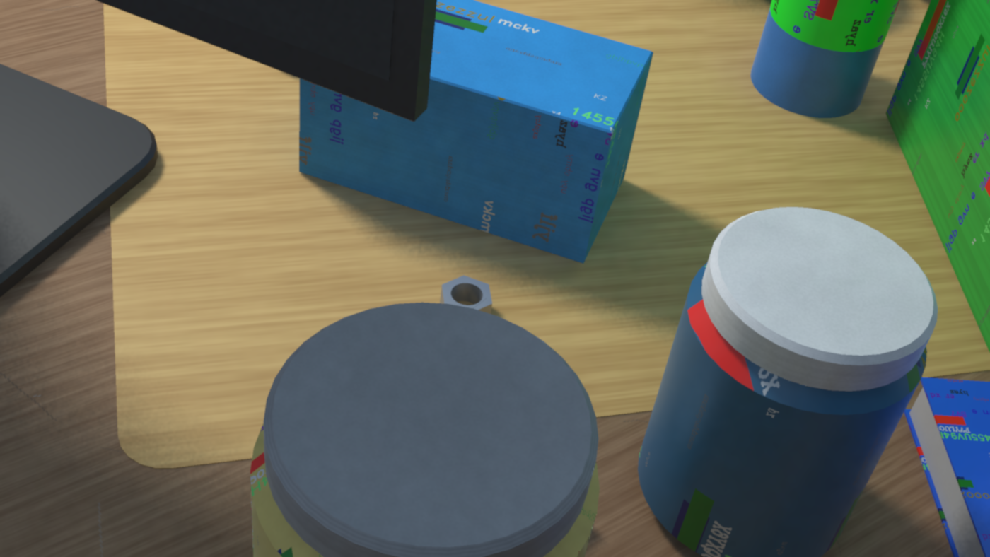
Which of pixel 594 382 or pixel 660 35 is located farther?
pixel 660 35

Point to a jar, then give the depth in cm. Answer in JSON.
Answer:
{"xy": [784, 383], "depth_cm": 35.7}

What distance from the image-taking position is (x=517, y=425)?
27.8 cm

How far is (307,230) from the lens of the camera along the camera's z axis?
52.0 cm

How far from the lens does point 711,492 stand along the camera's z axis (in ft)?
1.290

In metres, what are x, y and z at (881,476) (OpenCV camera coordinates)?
(0.145, 0.074, 0.456)

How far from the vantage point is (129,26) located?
61.9 cm

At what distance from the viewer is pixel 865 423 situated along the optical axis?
362 millimetres

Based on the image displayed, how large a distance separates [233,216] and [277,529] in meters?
0.271

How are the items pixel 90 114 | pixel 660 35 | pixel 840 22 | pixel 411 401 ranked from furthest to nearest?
pixel 660 35
pixel 840 22
pixel 90 114
pixel 411 401

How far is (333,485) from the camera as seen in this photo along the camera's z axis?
259mm

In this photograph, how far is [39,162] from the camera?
517 millimetres

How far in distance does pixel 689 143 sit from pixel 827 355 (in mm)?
268

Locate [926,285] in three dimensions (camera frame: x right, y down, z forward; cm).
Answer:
(13.2, 0.2, 37.2)

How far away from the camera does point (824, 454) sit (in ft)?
1.209

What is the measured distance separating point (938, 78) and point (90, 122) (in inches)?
15.46

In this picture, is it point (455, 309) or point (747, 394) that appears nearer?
point (455, 309)

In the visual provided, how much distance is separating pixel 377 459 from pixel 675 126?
380mm
